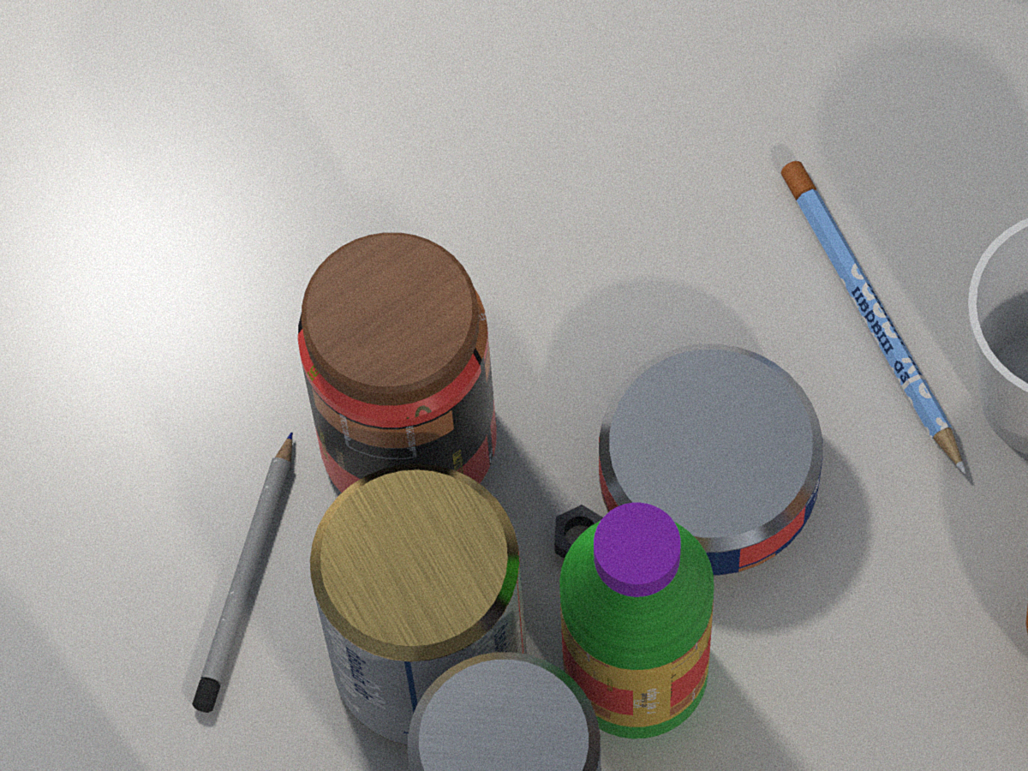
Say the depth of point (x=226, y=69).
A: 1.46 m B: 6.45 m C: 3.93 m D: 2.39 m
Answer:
A: 1.46 m
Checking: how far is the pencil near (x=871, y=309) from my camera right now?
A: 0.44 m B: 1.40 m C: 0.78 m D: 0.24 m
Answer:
B: 1.40 m
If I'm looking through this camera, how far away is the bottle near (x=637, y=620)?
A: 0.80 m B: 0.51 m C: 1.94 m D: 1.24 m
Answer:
D: 1.24 m
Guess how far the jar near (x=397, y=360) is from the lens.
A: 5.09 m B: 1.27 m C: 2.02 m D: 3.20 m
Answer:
B: 1.27 m
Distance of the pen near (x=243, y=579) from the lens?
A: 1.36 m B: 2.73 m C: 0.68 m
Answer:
A: 1.36 m
